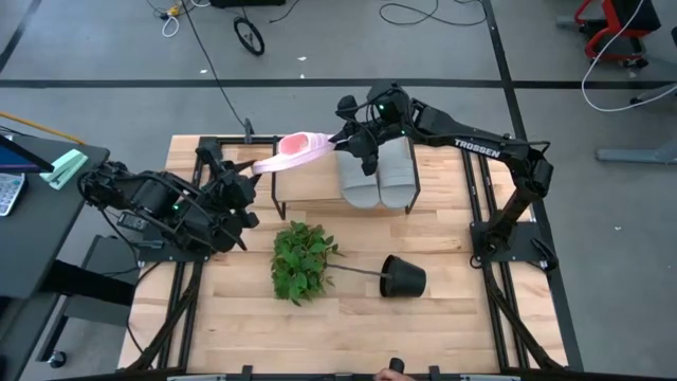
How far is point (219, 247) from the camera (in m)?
0.530
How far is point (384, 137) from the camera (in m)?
0.760
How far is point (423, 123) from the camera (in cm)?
69.4
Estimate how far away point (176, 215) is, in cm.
52.5
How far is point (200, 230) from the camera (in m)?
0.519
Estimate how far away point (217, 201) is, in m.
0.601
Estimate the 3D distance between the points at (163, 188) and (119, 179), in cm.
11.2
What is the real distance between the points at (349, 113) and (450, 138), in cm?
22.2
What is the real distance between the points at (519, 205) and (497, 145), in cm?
20.2
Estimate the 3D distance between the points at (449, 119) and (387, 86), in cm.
14.4
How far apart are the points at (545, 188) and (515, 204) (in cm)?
11.5
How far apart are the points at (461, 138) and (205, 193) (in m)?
0.501
